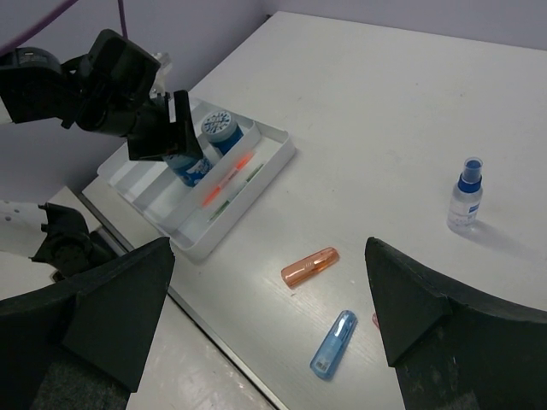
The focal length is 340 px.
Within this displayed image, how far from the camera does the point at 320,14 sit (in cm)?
83.2

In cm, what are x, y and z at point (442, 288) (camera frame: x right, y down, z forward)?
(4.2, 2.2, 8.7)

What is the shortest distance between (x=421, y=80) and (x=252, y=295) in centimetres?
48.7

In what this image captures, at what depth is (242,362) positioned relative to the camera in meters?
0.44

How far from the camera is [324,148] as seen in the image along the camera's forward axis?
1.952 feet

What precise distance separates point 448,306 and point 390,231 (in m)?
0.41

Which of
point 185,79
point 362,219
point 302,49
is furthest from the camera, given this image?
point 185,79

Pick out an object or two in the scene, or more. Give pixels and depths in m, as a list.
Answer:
- blue-capped bottle (465, 196): 0.379 m
- orange marker (309, 266): 0.471 m
- blue marker (333, 344): 0.403 m

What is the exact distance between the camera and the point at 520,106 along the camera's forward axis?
52.0 centimetres

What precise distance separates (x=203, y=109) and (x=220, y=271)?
1.302 feet

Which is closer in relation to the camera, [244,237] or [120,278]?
[120,278]

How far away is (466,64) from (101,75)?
0.59 m

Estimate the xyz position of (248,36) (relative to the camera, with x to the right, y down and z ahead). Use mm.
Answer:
(-93, -474, 949)

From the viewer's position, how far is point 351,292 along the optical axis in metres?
0.44

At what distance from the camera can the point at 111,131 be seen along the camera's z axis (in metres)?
0.41

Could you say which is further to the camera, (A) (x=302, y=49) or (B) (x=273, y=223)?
(A) (x=302, y=49)

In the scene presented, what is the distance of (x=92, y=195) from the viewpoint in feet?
2.38

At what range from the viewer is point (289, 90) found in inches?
28.07
